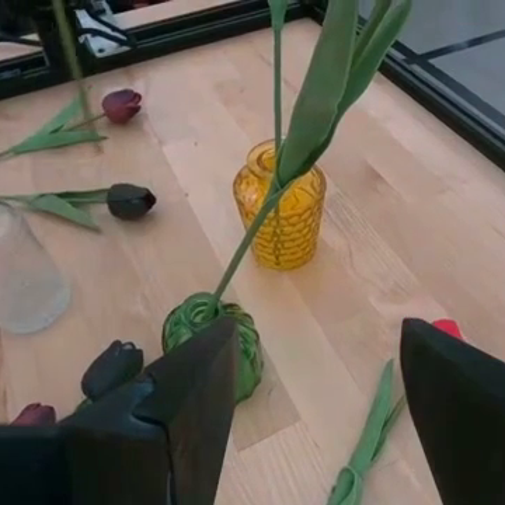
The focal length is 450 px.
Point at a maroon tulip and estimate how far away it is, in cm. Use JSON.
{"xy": [124, 100], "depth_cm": 52.8}
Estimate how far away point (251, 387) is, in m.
0.31
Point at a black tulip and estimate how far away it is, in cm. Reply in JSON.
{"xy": [129, 198], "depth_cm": 41.7}
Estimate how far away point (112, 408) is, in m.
0.06
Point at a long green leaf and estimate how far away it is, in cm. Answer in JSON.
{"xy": [48, 204], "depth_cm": 45.2}
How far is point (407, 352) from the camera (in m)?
0.10
